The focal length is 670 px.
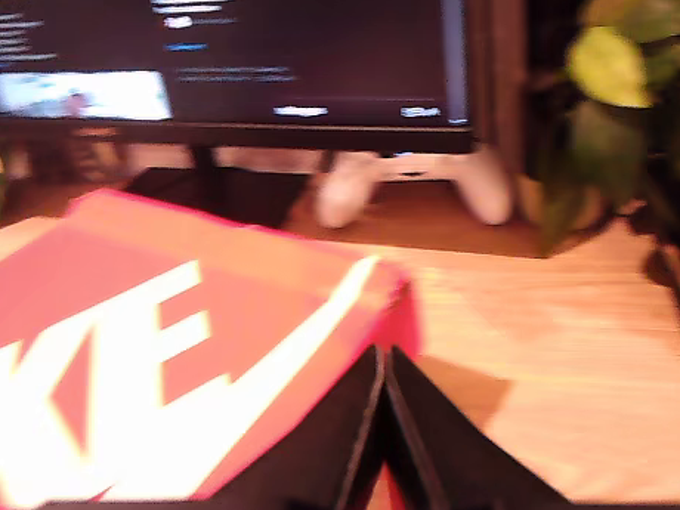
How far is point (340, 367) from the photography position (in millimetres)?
278

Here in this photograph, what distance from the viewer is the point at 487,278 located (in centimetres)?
49.2

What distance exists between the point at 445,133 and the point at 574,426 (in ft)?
0.62

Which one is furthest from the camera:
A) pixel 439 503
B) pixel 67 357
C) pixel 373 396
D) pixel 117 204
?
pixel 117 204

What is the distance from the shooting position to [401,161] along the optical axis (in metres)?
0.59

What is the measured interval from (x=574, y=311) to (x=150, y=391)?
0.29 metres

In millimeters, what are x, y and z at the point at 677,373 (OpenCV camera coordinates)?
(197, 69, 390)

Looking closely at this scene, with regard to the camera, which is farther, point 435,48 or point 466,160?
point 466,160

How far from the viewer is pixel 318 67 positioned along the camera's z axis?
0.43 m

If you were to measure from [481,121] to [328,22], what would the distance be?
0.11 metres

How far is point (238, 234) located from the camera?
36.7cm

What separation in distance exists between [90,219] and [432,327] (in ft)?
0.74

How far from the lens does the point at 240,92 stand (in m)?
0.46

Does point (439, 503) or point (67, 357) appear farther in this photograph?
point (67, 357)

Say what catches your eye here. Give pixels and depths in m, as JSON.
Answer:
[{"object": "lid", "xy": [113, 340], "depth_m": 0.312}]

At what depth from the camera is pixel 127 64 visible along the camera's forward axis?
48.2cm

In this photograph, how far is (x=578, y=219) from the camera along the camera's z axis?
1.629 feet

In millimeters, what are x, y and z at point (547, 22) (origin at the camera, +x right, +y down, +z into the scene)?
(151, -169, 477)
